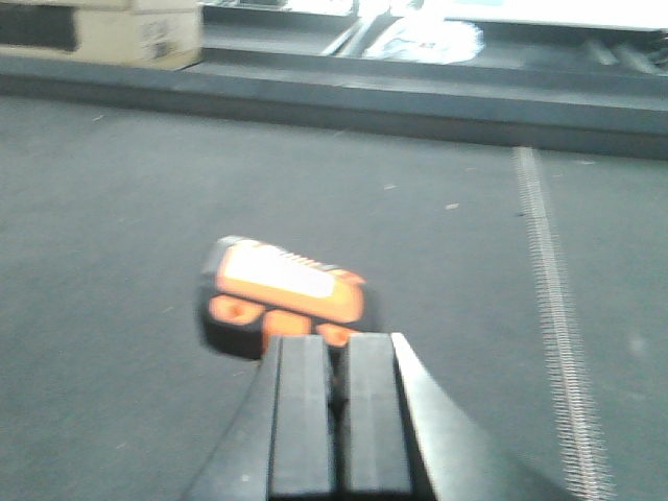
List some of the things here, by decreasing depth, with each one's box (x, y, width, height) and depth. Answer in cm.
cardboard box: [0, 0, 202, 69]; 98.7 cm
orange and black device: [198, 236, 182, 123]; 27.9 cm

